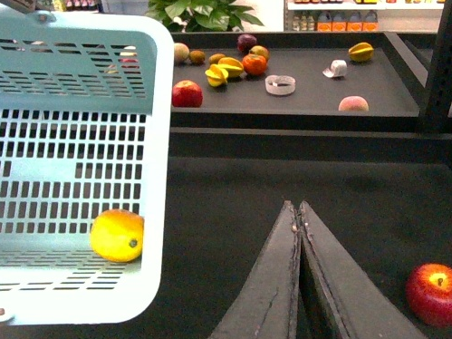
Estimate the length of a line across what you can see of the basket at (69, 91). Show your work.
Real size ≈ 28.8 cm
Opposite edges: (70, 14), (70, 323)
Apparent size = 323 − 14 = 309 px
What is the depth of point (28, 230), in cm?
50.3
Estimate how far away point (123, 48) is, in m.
0.398
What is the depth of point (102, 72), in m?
0.444
